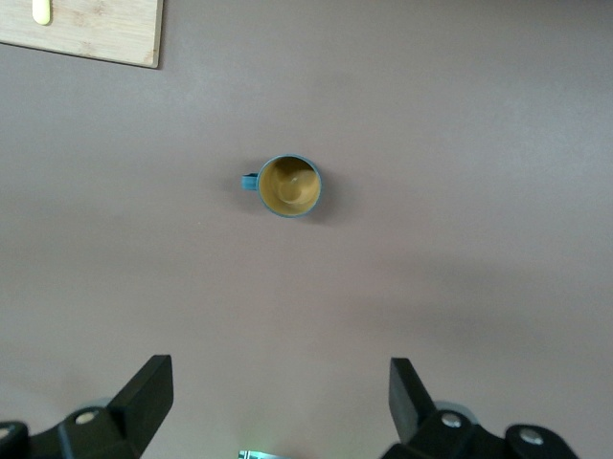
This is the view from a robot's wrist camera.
Teleop check — nudging the hand 20 inches forward, would it still be short of the handle located at (250, 181)? no
how much further does the gripper need to advance to be level with the cup located at (285, 184)
Answer in inches. Leave out the unit. 16.5
Exercise: find the lateral displacement from the fingertips to the handle located at (250, 181). Answer in inches. left by 2.5
Am I supposed to move up or down in my camera frame to point at the handle located at (250, 181)? up
